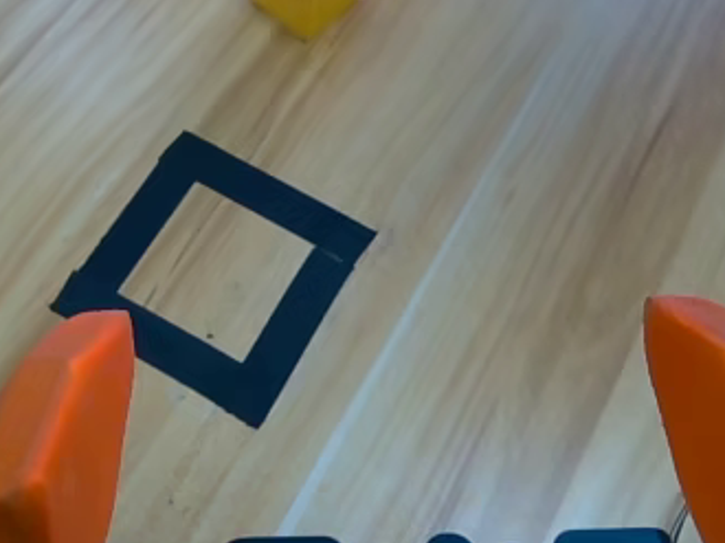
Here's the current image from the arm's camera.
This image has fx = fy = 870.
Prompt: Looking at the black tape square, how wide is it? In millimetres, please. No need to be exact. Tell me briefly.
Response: About 101 millimeters across.

